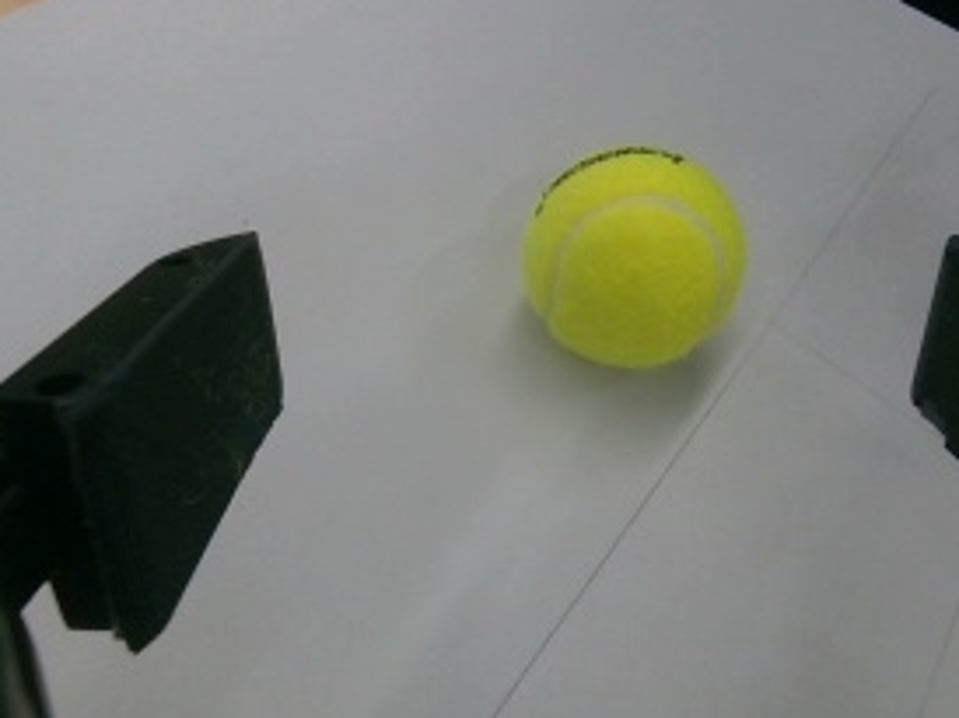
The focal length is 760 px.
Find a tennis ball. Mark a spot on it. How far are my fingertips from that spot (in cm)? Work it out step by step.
Where the fingertips would meet: at (582, 306), depth ≈ 10.8 cm
Tennis ball: at (635, 239), depth ≈ 20.2 cm
Ahead = object depth − fingertip depth = 20.2 − 10.8 = 9.4 cm
Right of the fingertips ≈ 1.8 cm
Down from the fingertips ≈ -2.2 cm
Straight-line distance = √(ahead² + right² + down²) = √(9.4² + 1.8² + (-2.2)²) = 9.8 cm
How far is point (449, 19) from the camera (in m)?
0.338
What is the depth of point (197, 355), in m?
0.079
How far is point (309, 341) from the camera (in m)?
0.235
